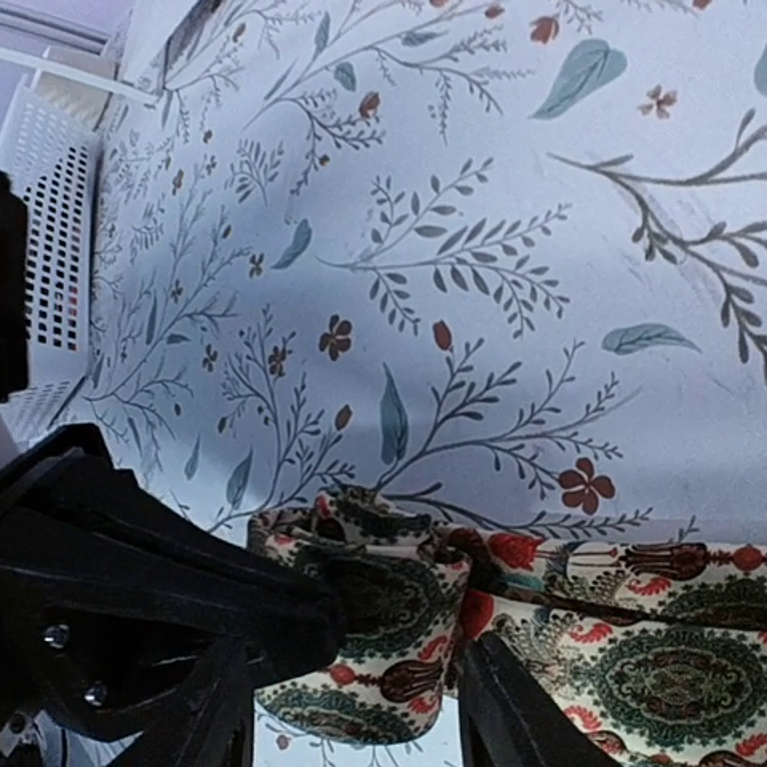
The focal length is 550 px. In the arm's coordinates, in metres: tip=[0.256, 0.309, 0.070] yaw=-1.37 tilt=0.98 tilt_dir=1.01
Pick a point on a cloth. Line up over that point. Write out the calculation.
Cloth: pixel (686, 654)
Where the gripper would land: (504, 604)
Error right in the picture: about 0.048 m
Error up in the picture: about -0.010 m
Picture right, in the arm's axes = (cos(yaw), sin(yaw)) = (cos(-1.37), sin(-1.37)) = (0.199, -0.980)
Picture up, in the arm's axes = (-sin(yaw), cos(yaw)) = (0.980, 0.199)
Move = error right * picture right + error up * picture up = 0.048 * (0.199, -0.980) + (-0.010) * (0.980, 0.199) = (0.000, -0.049) m
Goal = tip + move = (0.256, 0.309) + (0.000, -0.049) = (0.256, 0.260) m
Distance to move = sqrt(0.000^2 + (-0.049)^2) = 0.049 m
Already lined up (within 0.02 m)? 0.049 >= 0.02, so no
